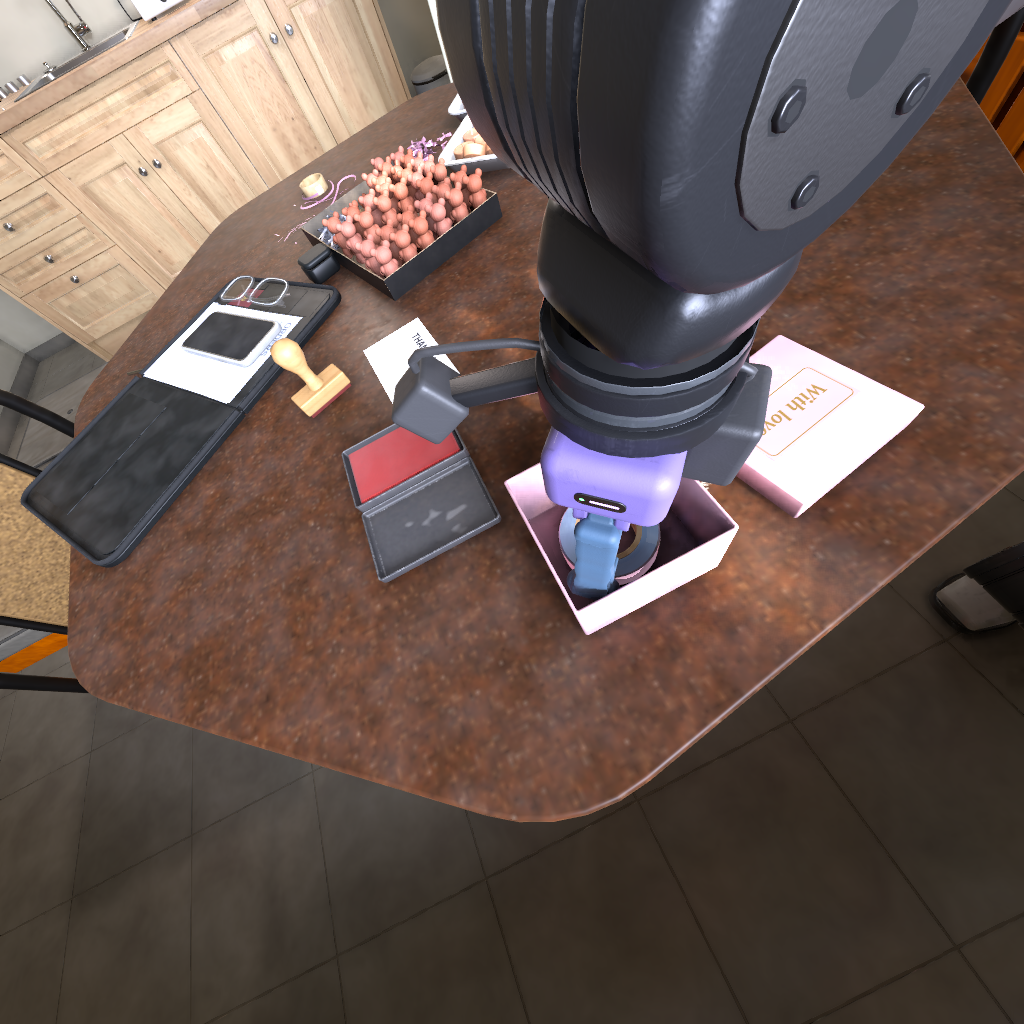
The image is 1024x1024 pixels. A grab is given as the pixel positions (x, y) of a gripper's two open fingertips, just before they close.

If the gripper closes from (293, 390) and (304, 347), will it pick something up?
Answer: Yes

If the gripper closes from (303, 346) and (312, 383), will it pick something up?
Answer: Yes

